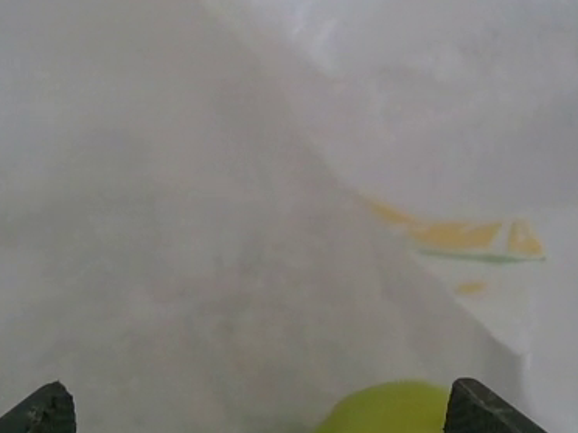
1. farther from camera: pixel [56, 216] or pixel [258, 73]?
Pixel [258, 73].
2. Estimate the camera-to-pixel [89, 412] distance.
165 mm.
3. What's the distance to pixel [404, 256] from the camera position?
290 mm.
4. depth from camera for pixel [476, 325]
303 mm.
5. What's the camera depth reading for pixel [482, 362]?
292 mm.
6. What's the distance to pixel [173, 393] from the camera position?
183 mm.
